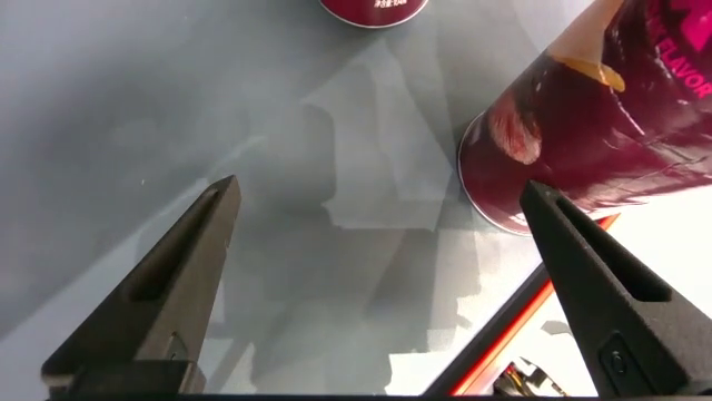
Input: I'm checking: the point at (565, 58) further than 8 centimetres from the camera?
Output: yes
Input: The point at (288, 316) — depth?
Output: about 16.2 centimetres
Input: Am I right that the point at (584, 284) is closer to the camera than the point at (491, 227), or not?
Output: yes
Input: Between the point at (642, 182) and the point at (462, 267), what's closest to the camera?
Output: the point at (642, 182)
Input: distance from camera to the point at (83, 168)?
Output: about 17.4 centimetres
Input: How far is the point at (462, 267) from the point at (491, 227)?
Output: about 2.4 centimetres
